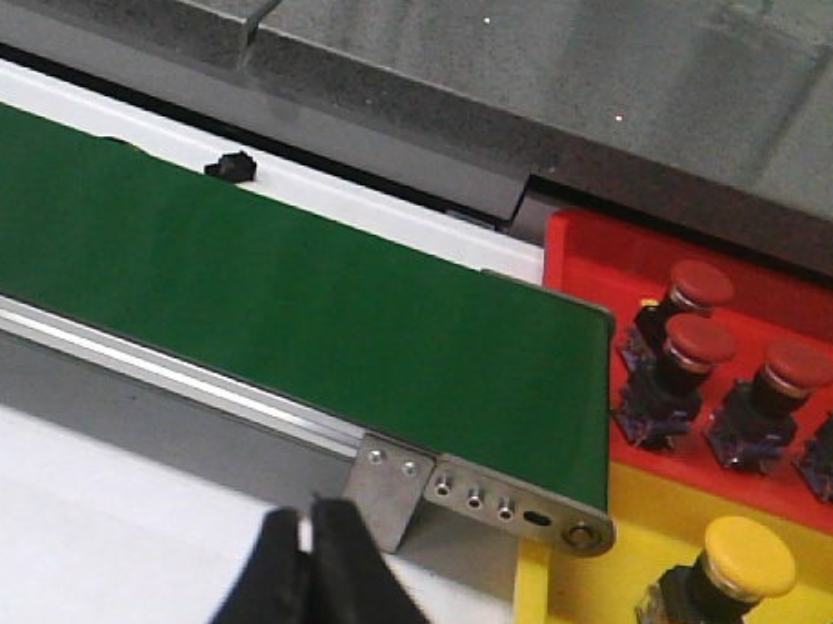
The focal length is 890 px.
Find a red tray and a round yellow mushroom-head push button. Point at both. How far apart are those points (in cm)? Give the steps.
Red tray: pixel (608, 261), depth ≈ 66.3 cm
Round yellow mushroom-head push button: pixel (750, 559), depth ≈ 37.2 cm
Difference in the image plane ≈ 15.2 cm
Depth difference = 66.3 - 37.2 = 29.1 cm
Total distance = sqrt(difference in the image plane^2 + depth difference^2) = sqrt(15.2^2 + 29.1^2) = 32.8 cm
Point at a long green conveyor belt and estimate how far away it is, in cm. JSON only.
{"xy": [430, 352], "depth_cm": 44.3}
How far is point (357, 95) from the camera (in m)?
0.65
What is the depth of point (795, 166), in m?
0.65
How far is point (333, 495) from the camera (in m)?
0.46
